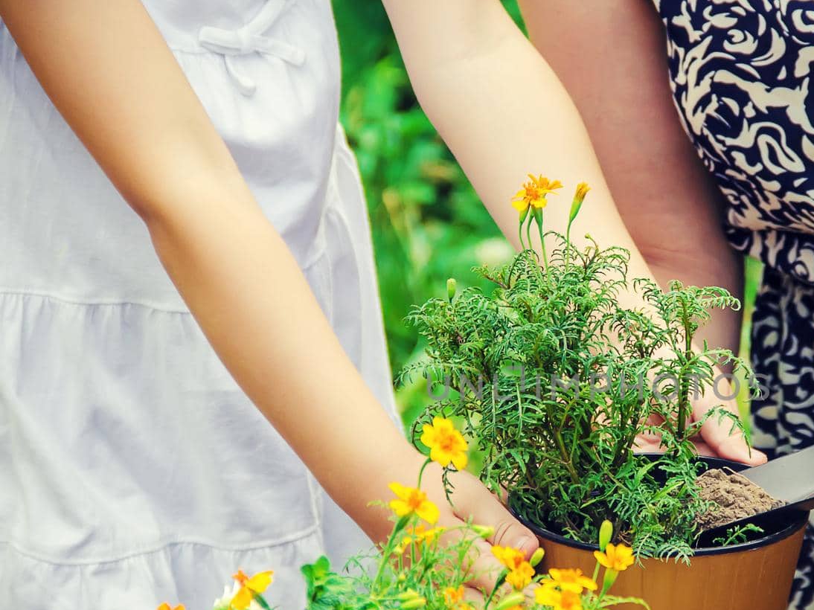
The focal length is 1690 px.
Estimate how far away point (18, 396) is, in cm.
110.9
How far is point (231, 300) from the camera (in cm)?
95.2
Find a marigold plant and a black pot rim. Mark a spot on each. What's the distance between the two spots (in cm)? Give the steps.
Marigold plant: at (580, 383), depth ≈ 89.3 cm
Black pot rim: at (698, 552), depth ≈ 87.8 cm
Offset in the image plane ≈ 10.7 cm
Depth offset = 89.3 − 87.8 = 1.5 cm
Distance = √(offset in the image plane² + depth offset²) = √(10.7² + 1.5²) = 10.8 cm
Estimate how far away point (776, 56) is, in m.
1.208
